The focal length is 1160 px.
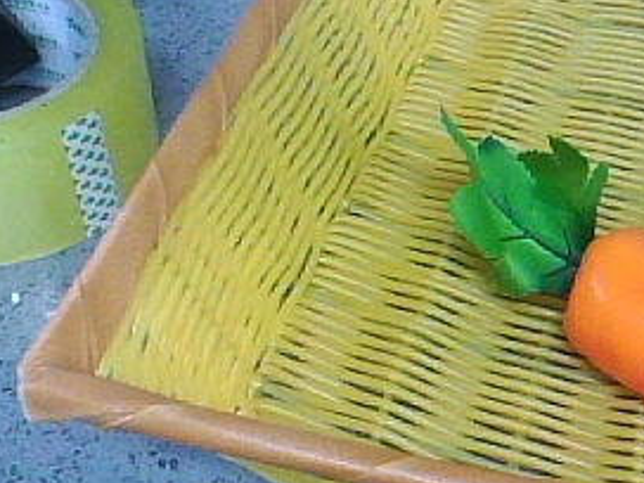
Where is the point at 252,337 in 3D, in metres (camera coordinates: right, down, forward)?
(-0.019, 0.027, 0.324)

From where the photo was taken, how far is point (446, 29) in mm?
448

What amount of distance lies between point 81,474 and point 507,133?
18.6 cm

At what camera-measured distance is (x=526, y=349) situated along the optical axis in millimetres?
338

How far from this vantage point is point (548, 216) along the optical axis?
0.342m

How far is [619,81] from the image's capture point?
0.429m

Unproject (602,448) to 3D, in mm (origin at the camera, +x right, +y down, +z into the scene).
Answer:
(77, 57, 312)

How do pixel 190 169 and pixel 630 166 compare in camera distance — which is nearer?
pixel 190 169

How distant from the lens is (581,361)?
0.334 meters

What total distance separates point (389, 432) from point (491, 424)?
29 millimetres

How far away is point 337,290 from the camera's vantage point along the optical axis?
1.157ft

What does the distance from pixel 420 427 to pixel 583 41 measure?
7.68 inches

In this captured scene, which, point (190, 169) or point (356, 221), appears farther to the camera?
point (356, 221)

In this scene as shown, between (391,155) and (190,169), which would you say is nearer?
(190,169)

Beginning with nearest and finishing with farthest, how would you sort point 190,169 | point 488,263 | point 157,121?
point 190,169 → point 488,263 → point 157,121

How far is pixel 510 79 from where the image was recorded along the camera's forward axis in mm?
428

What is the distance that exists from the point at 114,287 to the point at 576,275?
12.8 cm

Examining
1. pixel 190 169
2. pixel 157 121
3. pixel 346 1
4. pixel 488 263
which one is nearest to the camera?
pixel 190 169

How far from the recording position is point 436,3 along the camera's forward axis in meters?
0.450

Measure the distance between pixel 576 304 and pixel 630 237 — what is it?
0.025 metres

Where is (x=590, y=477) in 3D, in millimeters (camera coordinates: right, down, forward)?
(72, 63, 304)

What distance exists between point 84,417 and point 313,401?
0.302 ft

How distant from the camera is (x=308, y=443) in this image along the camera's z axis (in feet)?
0.773
